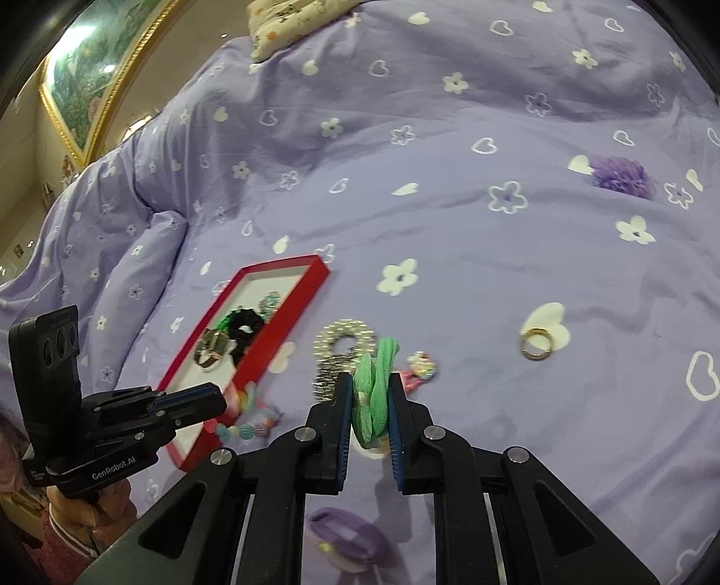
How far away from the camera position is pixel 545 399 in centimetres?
13.5

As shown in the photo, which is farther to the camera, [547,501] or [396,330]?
[396,330]

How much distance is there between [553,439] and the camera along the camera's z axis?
11.7 centimetres

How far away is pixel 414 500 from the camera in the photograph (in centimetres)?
13.0

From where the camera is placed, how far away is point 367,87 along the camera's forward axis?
39.1 centimetres

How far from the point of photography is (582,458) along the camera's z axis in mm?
99

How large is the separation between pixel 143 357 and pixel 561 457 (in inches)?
29.05

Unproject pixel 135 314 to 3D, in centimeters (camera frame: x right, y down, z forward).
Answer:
(-63.8, 1.8, 56.8)

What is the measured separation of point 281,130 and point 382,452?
57.0 cm

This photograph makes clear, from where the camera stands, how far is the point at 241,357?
28.4cm

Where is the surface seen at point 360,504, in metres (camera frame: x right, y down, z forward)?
(-0.003, 0.121, 0.141)

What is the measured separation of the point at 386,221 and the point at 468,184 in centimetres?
11.2

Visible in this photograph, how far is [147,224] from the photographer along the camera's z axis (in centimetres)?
74.4

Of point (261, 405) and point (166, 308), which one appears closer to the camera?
point (261, 405)

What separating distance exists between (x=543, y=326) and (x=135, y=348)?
82.8cm

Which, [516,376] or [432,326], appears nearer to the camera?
[516,376]

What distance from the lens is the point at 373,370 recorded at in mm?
123
